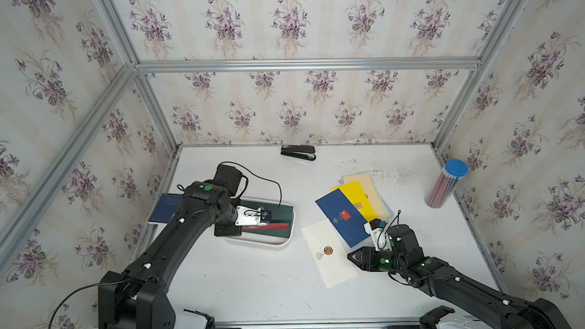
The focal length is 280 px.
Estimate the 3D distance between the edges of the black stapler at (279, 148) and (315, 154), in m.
0.16
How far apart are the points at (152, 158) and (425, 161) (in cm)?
113.3
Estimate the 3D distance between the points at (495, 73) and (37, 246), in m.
1.39
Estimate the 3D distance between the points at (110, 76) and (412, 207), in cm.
111.0
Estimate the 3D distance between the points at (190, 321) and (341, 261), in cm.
48.9
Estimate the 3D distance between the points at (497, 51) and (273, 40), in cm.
74.6
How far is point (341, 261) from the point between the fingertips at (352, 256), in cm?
5.4
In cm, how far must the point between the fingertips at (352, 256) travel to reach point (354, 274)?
6.5
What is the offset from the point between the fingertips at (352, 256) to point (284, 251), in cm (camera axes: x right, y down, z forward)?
-21.2, 0.0, 5.6
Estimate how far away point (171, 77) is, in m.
1.02
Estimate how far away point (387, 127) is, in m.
1.22
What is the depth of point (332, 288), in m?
0.84
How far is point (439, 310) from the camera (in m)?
0.68
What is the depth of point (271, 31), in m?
0.91
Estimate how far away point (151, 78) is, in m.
1.02
